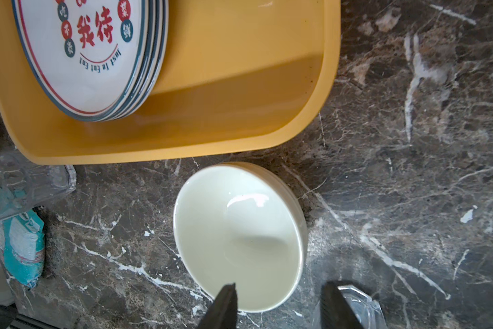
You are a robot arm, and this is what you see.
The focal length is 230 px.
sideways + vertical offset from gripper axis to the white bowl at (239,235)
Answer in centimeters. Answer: left 4.0 cm, down 8.4 cm
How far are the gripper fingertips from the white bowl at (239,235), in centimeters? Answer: approx. 15.6 cm
